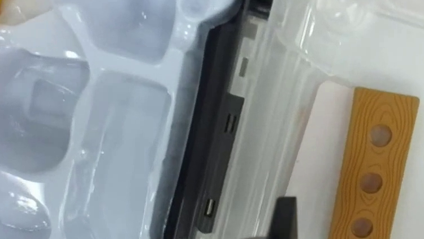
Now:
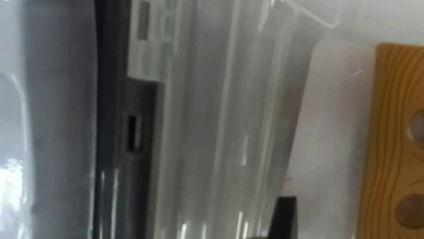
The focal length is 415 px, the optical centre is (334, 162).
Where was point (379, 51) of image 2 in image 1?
[356, 91]
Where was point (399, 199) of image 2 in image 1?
[361, 176]
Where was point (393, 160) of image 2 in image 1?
[360, 152]
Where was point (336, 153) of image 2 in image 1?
[327, 147]
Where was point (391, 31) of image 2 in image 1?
[362, 80]
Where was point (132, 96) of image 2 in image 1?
[231, 103]
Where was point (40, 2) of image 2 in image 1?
[190, 53]
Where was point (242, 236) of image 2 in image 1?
[266, 194]
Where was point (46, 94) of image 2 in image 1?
[182, 99]
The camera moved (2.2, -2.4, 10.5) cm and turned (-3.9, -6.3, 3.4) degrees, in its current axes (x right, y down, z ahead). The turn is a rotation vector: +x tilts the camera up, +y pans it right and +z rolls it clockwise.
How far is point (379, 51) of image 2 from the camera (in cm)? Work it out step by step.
Match in image 1: (356, 91)
Lens distortion: small
Without the rotation = (356, 91) rotated by (3.9, 6.3, -3.4) degrees = (398, 58)
Disparity in x = 398 - 379 = 19 px
Pixels from centre = 398 - 334 = 64 px
Depth = (focal length * move right - pixels from centre * move ahead) / disparity = (415 * 2.2 - 64 * 10.5) / 19 = (913 - 672) / 19 = 241 / 19 = 12.7 cm
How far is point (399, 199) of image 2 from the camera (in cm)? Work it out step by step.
Match in image 1: (361, 176)
Lens distortion: small
Without the rotation = (361, 176) rotated by (3.9, 6.3, -3.4) degrees = (407, 145)
Disparity in y = 145 - 199 = -54 px
Pixels from centre = 145 - 162 = -17 px
Depth = (focal length * move down - pixels from centre * move ahead) / disparity = (415 * (-2.4) - (-17) * 10.5) / (-54) = (-996 - (-178.5)) / (-54) = -817.5 / (-54) = 15.1 cm
